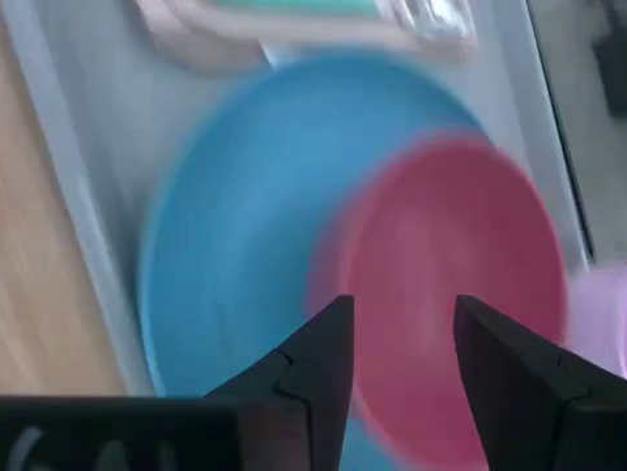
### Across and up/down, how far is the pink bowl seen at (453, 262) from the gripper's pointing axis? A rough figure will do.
4 centimeters to the right, then 4 centimeters down

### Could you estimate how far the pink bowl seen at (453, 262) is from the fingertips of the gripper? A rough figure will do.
14 centimeters

